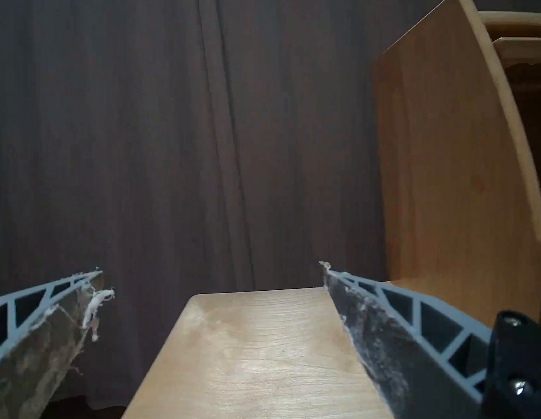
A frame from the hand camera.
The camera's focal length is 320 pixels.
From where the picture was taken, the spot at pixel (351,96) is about 41.4 in away.
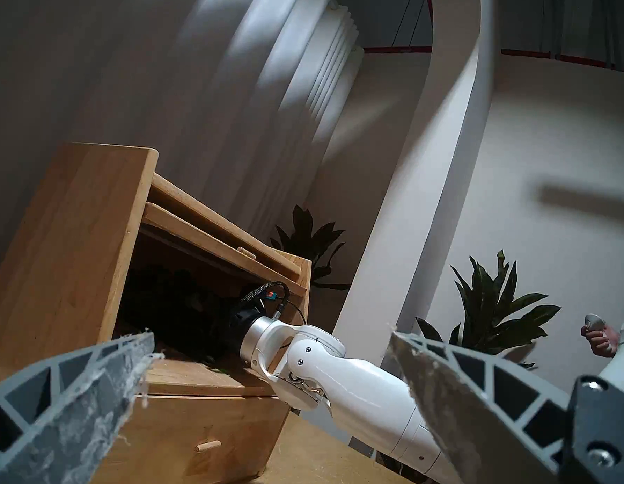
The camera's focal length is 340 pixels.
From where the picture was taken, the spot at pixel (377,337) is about 47.9 in away.
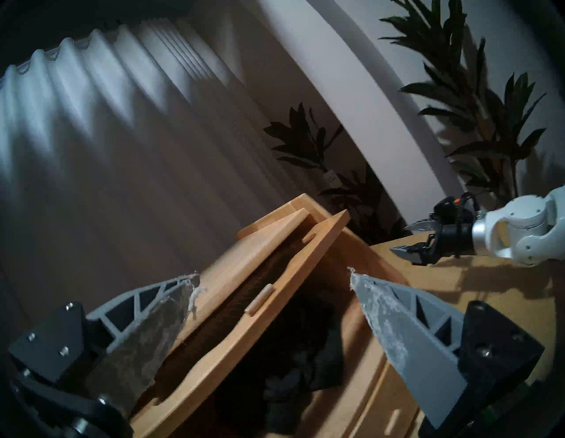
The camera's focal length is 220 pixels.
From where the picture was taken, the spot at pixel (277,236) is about 13.0 in away.
